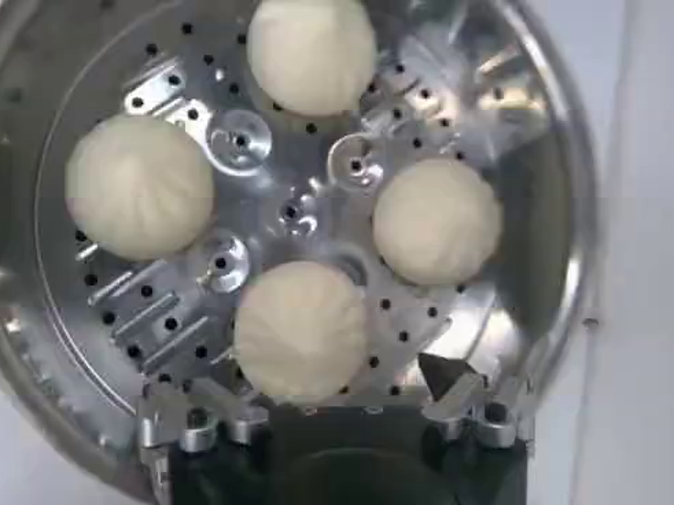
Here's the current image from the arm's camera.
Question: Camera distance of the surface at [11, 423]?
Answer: ~34.8 centimeters

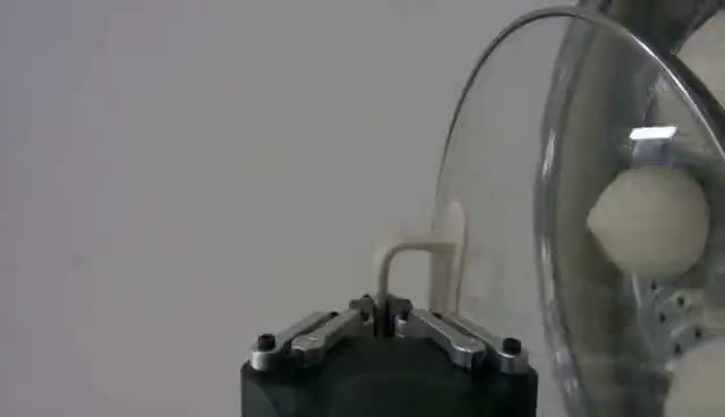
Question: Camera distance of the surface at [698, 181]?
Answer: ~22.5 centimeters

